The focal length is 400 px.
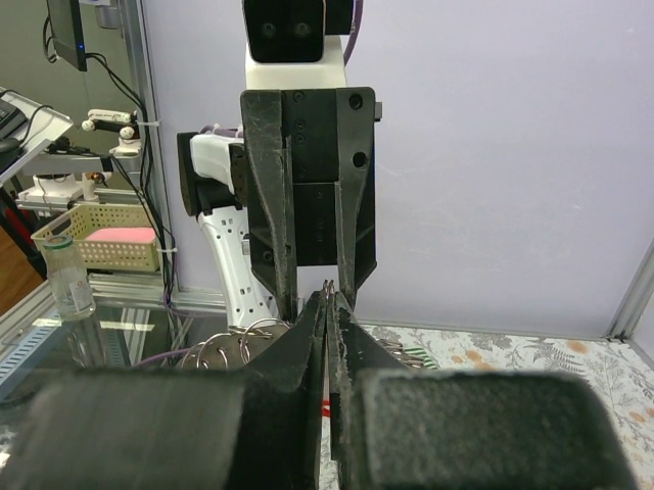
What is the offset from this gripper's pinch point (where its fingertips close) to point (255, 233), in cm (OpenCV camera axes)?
(-4.2, -2.8, 7.9)

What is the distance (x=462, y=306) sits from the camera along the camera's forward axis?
0.905 metres

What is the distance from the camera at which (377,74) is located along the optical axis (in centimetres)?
68.7

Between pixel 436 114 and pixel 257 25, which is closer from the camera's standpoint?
pixel 257 25

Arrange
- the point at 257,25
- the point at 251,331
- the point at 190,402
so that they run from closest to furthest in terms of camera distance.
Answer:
the point at 190,402
the point at 257,25
the point at 251,331

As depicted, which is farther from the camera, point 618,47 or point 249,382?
point 618,47

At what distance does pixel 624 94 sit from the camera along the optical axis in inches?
26.94

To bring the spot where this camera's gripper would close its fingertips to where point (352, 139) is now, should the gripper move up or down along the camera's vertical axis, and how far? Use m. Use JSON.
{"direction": "up", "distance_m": 0.076}

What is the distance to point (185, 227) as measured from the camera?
82.9 cm

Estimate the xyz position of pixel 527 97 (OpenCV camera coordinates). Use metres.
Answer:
(0.345, -0.267, 0.694)

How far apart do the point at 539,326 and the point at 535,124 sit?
18.43 inches

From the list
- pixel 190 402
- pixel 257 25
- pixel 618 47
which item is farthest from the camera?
pixel 618 47

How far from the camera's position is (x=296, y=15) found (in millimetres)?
200

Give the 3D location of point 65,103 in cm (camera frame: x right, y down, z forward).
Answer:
(-141.7, -78.2, 211.6)

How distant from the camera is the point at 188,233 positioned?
0.836 metres

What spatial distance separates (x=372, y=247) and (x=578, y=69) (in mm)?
662

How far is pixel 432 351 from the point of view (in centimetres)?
78.5

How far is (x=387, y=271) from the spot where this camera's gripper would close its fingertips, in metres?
0.730

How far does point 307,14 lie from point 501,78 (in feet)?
1.955

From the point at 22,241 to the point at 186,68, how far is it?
3.886 feet

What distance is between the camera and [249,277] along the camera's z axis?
0.564 m

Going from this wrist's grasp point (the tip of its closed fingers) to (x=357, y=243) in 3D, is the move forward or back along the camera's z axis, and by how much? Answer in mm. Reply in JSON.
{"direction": "forward", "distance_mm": 82}

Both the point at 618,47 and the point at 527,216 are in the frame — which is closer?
the point at 618,47

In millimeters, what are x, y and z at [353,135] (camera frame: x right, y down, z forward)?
(12, -59, 207)

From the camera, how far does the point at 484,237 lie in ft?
2.697

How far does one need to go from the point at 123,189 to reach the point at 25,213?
405 millimetres

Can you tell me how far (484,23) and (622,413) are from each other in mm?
698
